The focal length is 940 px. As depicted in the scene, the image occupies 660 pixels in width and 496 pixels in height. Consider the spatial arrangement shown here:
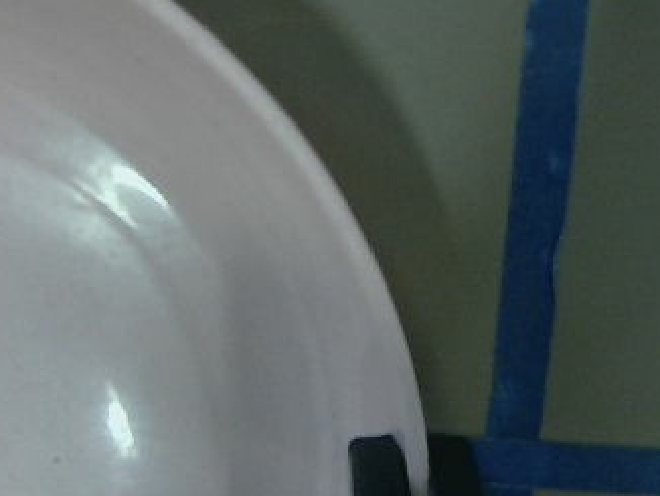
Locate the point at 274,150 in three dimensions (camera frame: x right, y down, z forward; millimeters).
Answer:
(-8, -15, 142)

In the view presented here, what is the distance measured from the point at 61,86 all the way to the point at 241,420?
0.210ft

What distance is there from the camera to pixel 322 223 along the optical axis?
0.146 metres

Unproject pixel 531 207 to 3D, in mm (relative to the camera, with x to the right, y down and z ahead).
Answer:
(35, -7, 163)

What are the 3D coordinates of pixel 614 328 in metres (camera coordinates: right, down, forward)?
(0.051, 0.014, 0.169)

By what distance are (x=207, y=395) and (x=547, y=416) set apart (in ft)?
0.204

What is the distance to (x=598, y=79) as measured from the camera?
15.5 cm

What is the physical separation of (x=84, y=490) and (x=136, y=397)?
0.021 meters

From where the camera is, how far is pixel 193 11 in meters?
0.155

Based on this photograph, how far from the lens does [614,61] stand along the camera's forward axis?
154 mm

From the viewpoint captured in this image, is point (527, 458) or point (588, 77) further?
point (527, 458)

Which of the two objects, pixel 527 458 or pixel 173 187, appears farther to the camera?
pixel 527 458

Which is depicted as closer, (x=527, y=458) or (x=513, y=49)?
(x=513, y=49)

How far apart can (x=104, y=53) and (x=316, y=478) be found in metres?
0.078

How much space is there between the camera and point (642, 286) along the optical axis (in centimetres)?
16.6

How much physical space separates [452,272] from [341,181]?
1.01 inches

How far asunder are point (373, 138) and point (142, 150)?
0.128 ft

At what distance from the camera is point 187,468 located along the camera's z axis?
17.0cm

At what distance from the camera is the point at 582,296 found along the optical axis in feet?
0.550

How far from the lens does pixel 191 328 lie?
162 mm

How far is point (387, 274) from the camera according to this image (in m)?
0.168
